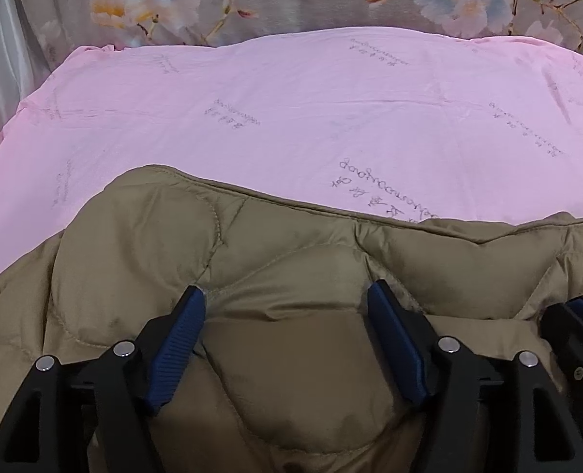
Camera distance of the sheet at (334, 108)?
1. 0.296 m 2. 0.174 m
1.

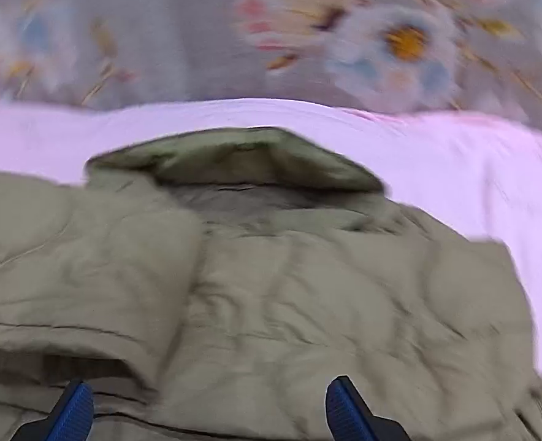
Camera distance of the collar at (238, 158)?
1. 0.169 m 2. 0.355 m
2.

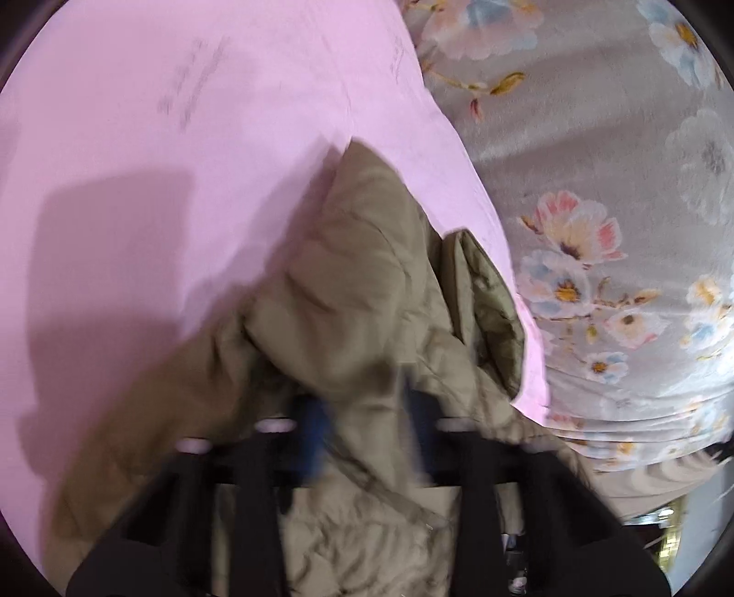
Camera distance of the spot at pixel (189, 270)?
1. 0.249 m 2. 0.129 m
2.

